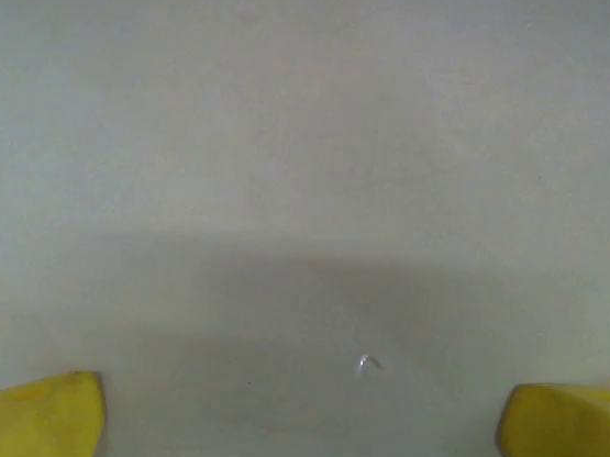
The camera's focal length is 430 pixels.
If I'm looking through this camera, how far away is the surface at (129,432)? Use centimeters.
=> ~9.3 cm
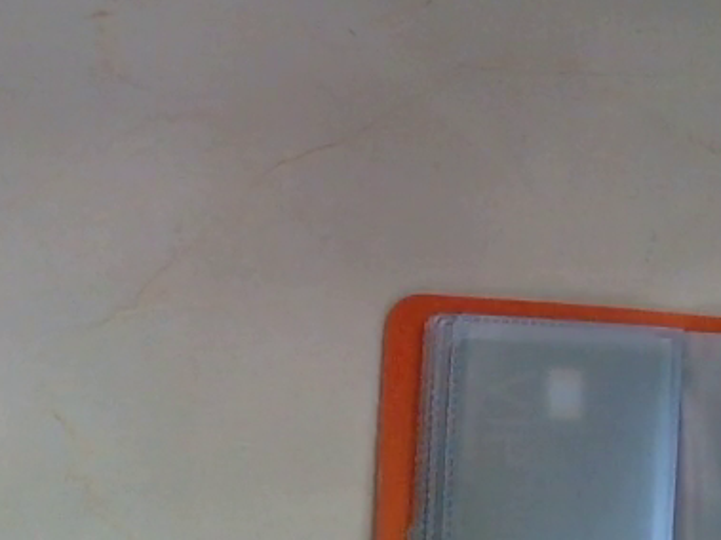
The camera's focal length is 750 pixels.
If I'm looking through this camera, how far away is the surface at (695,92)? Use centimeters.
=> ~19.7 cm
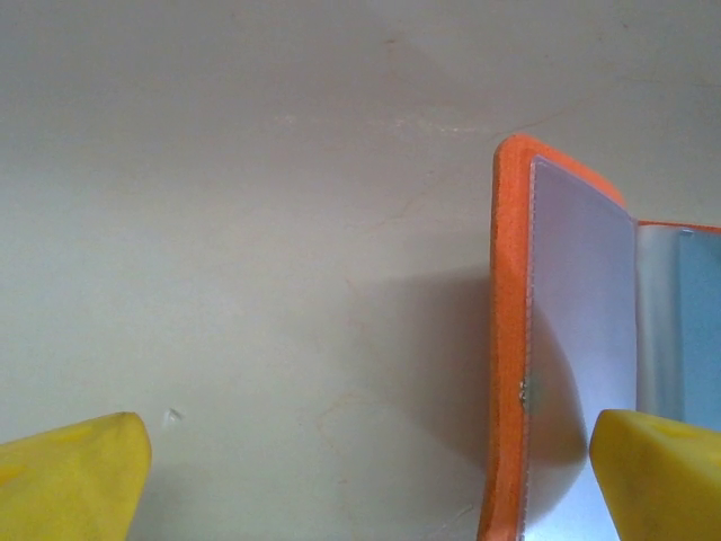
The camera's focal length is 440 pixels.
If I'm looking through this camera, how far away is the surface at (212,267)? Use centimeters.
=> ~12.6 cm
